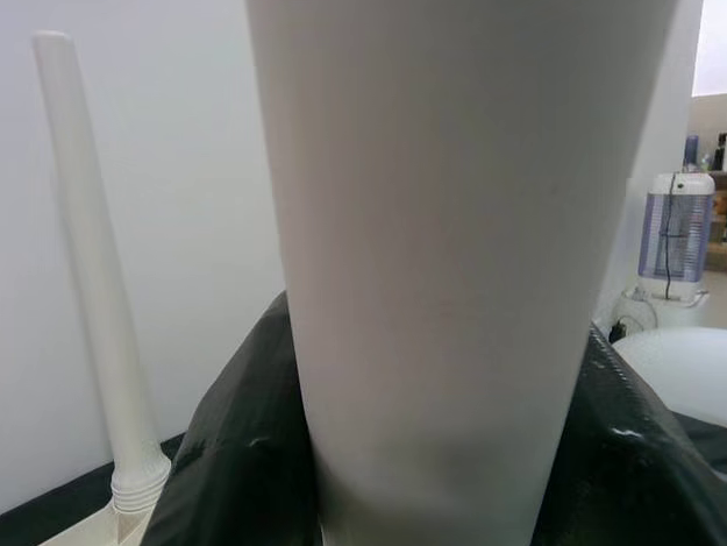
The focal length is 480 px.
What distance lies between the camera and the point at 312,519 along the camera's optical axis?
64 mm

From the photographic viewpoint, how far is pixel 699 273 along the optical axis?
85.8 cm

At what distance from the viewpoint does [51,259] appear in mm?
411

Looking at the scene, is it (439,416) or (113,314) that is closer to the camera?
(439,416)

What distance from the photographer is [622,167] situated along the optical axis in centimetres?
5.3

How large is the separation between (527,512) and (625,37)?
56 millimetres

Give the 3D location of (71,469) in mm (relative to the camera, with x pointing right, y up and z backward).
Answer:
(-272, -183, -442)

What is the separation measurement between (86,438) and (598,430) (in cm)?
50.7

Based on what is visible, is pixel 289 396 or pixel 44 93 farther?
pixel 44 93

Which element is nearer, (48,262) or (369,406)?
(369,406)

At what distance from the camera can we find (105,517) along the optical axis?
1.367 feet

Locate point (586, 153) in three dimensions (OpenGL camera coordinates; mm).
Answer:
(24, 13, -50)

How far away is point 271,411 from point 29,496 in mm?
497

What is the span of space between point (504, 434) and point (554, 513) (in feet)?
0.053

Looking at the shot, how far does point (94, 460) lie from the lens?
45.4 centimetres

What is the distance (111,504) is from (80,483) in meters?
0.040

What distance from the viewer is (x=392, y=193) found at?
0.051m

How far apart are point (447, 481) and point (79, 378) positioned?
0.480 m

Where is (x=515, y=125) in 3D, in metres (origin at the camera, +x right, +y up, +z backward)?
(0.015, 0.015, -0.047)

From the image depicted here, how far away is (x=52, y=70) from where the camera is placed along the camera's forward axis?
336mm

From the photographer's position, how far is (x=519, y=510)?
6.0 cm
